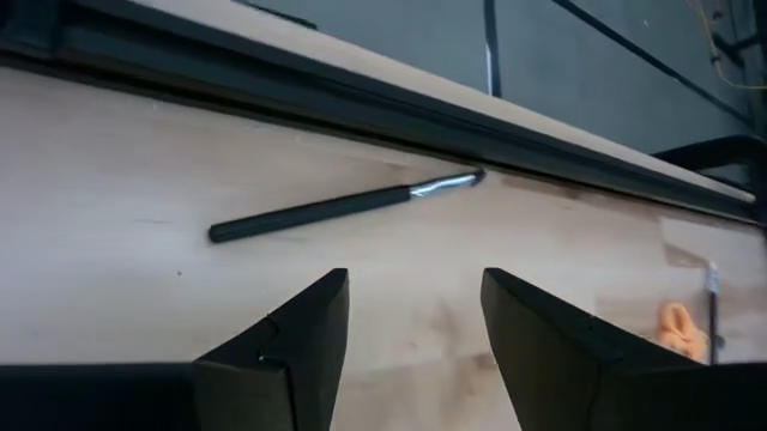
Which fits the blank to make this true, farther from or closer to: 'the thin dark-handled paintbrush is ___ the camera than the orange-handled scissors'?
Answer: Closer to.
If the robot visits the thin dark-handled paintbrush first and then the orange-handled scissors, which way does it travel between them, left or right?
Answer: Right.
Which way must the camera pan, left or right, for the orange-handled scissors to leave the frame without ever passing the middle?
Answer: Left.
